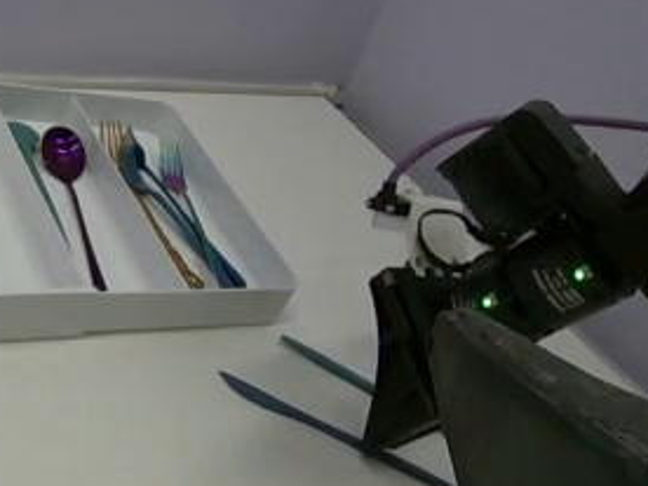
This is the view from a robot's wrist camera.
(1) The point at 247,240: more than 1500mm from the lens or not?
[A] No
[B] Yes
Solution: [A]
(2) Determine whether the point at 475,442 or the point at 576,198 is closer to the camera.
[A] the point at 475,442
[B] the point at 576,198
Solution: [A]
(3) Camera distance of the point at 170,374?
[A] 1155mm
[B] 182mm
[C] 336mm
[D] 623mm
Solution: [D]
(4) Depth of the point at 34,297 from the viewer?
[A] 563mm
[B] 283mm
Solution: [A]
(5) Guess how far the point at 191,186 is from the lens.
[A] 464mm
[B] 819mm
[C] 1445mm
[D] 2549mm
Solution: [B]
